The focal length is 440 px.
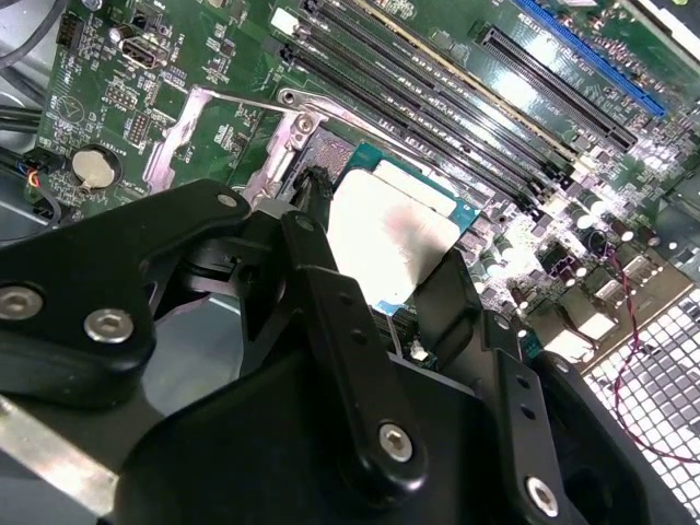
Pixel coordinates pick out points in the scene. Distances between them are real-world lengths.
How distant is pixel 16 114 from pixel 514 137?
24.5cm

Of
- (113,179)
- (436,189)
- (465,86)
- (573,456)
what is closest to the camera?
(573,456)

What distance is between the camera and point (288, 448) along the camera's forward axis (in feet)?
0.21

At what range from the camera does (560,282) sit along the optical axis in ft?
0.83

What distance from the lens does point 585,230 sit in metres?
0.23

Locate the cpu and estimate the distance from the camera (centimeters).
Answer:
(393,235), 14.8 centimeters

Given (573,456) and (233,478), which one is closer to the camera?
(233,478)

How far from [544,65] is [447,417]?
171 mm

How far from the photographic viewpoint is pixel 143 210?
0.09m

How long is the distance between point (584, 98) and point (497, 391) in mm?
160

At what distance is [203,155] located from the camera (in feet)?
0.70

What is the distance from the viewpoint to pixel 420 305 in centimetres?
15.5

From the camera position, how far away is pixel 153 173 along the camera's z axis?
0.16 metres

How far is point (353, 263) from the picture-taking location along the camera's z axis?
0.505 feet

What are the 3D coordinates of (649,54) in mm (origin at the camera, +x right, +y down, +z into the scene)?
(99, -67, 141)

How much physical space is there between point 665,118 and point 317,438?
0.23m

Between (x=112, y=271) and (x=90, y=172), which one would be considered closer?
(x=112, y=271)

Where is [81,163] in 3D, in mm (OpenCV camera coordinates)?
(-130, -47, 210)
